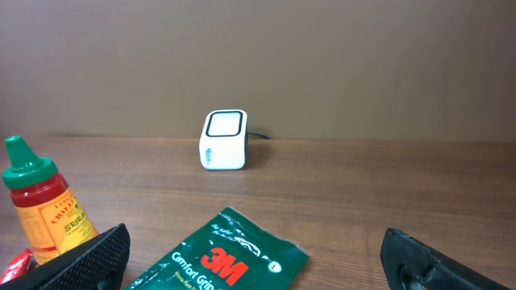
Question: In terms of depth, which comes first from the camera: the white barcode scanner or the bottle?
Answer: Depth-wise, of the white barcode scanner and the bottle, the nearer is the bottle.

Question: Planning a pinch grasp on the white barcode scanner: how wide is it, in centimetres? Round it.
Answer: The white barcode scanner is roughly 9 centimetres across.

Question: Could you tell me how far apart the white barcode scanner at column 222, row 144 and the bottle at column 56, row 222 really are, in centimetres? Round it.
Answer: The vector from the white barcode scanner at column 222, row 144 to the bottle at column 56, row 222 has a length of 29 centimetres.

